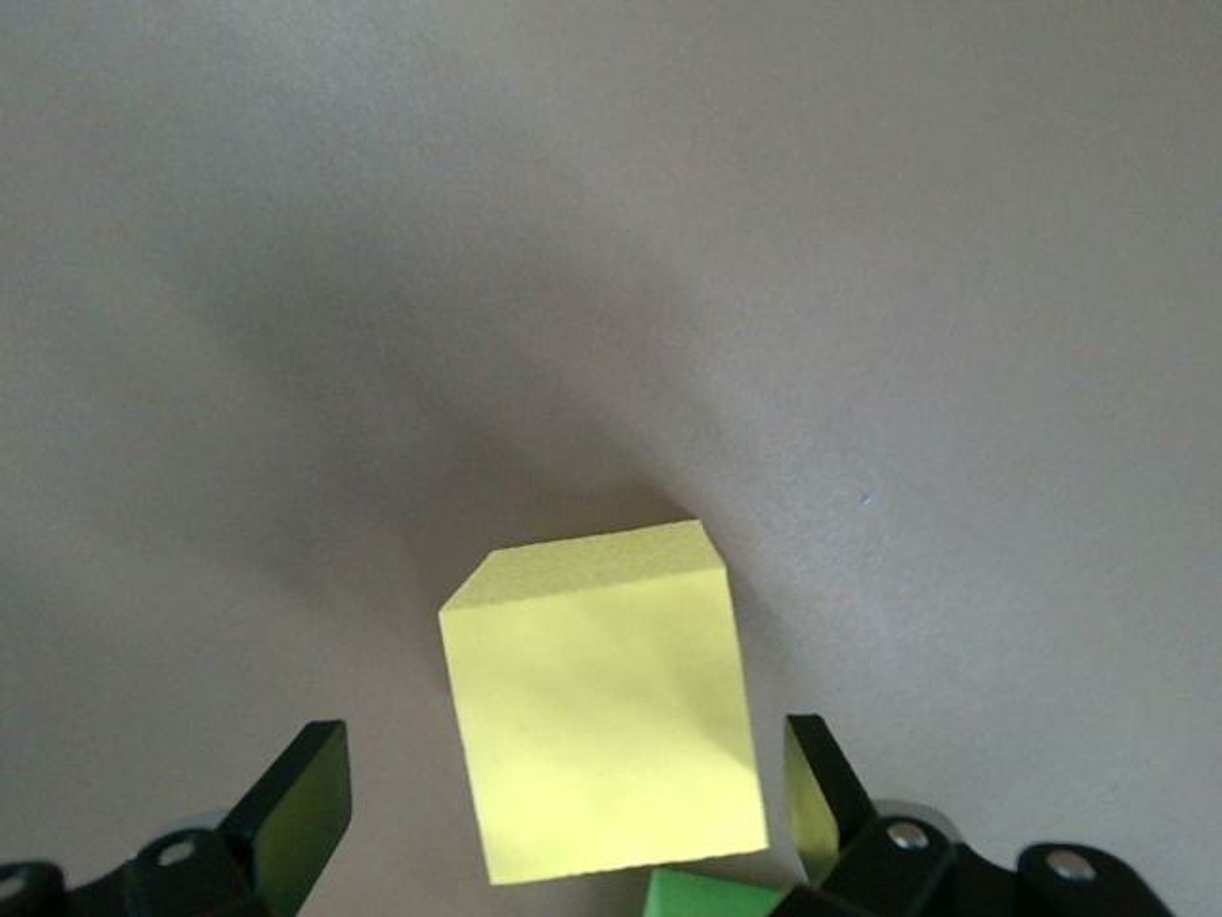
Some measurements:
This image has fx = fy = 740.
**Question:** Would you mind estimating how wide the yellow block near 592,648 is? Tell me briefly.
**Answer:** Best guess: 6.0 centimeters.

